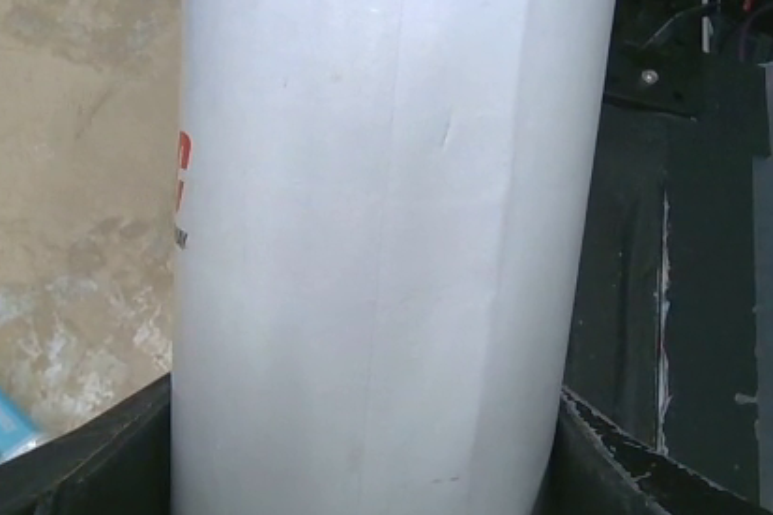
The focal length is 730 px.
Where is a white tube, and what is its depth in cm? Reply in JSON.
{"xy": [397, 40], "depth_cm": 8.0}
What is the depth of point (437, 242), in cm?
8.5
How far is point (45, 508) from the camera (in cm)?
8.1
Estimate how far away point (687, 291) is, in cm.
37.1
